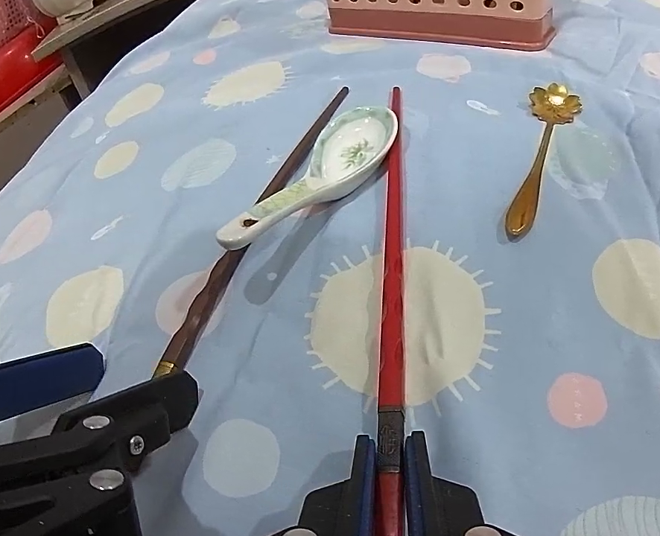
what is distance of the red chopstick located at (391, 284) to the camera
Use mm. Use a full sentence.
The camera is separated from the red chopstick located at (391, 284) by 158 mm.
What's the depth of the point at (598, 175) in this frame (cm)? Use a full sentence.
The z-distance from the camera to the point at (598, 175) is 18.2 cm.
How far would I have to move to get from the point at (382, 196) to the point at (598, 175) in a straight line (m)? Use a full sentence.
As the crow flies, the point at (382, 196) to the point at (598, 175) is 0.099 m.
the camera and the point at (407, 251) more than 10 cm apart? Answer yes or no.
yes
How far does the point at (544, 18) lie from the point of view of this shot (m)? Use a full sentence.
In this image, the depth of the point at (544, 18) is roughly 0.276 m.
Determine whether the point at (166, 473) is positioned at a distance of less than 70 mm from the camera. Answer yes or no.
no
